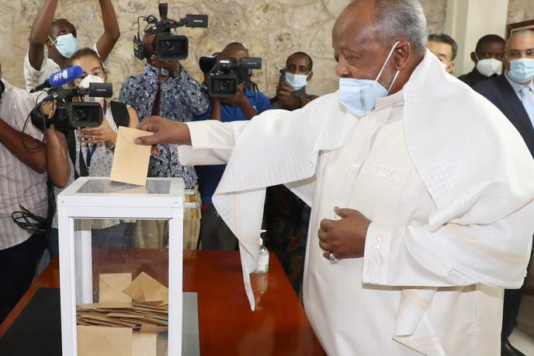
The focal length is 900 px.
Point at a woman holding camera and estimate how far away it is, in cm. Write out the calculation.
Location: (88, 149)
Edge pixels: (91, 50), (93, 244)
Size in pixels = √((93 - 91)² + (244 - 50)²) = 194 px
True size ≈ 82.1 cm
Depth = focal length · true size / size in pixels = 900 · 82.1 / 194 = 380.9 cm
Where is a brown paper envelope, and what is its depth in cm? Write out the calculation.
Location: (130, 158)
Edge pixels: (130, 128), (130, 183)
Size in pixels = 183 - 128 = 55 px
True size ≈ 16.1 cm
Depth = focal length · true size / size in pixels = 900 · 16.1 / 55 = 263.5 cm
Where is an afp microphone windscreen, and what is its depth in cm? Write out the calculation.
Location: (60, 78)
Edge pixels: (29, 92), (82, 69)
Size in pixels = √((82 - 29)² + (92 - 69)²) = 58 px
True size ≈ 18.9 cm
Depth = focal length · true size / size in pixels = 900 · 18.9 / 58 = 293.3 cm
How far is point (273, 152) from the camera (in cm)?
294.2
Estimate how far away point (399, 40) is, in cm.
273.8
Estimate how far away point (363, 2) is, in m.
2.77
